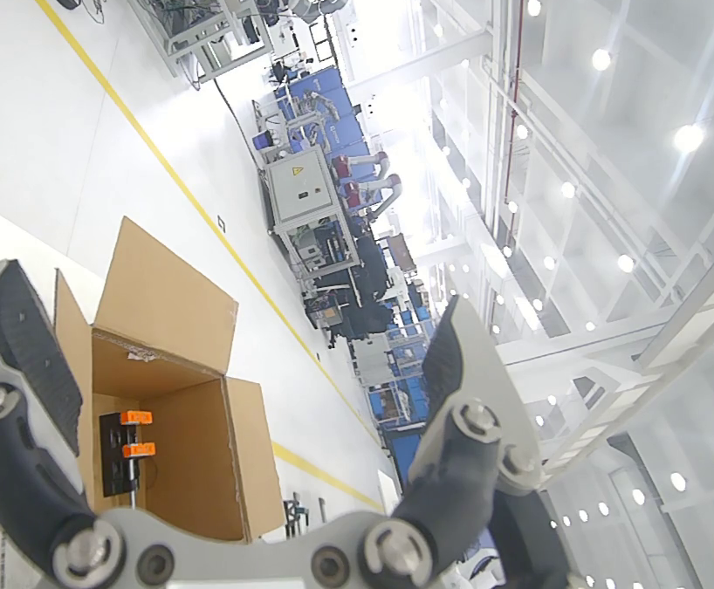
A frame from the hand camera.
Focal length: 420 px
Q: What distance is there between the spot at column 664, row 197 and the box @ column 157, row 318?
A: ~18.1 ft
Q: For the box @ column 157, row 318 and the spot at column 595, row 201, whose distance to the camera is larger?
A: the spot at column 595, row 201
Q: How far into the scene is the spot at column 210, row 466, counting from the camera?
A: ~1.9 ft
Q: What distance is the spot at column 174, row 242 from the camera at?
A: ~7.5 ft
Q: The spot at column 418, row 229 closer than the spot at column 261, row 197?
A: no
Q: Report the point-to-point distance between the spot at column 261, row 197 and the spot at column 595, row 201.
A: ~13.3 ft
